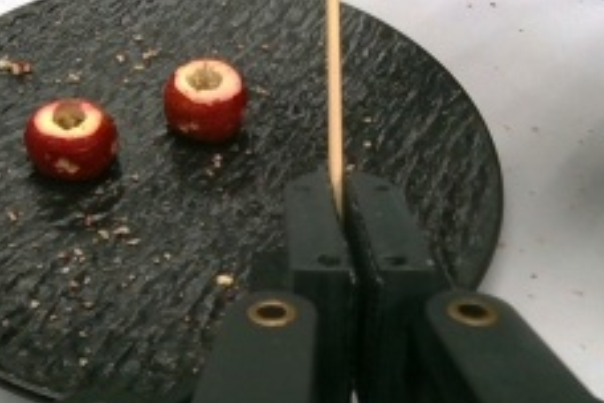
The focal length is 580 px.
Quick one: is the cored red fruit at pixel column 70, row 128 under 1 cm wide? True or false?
false

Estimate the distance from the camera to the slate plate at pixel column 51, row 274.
16.5 cm

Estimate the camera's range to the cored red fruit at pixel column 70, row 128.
19.7 cm

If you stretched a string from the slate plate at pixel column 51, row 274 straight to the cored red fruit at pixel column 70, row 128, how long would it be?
5.6 cm

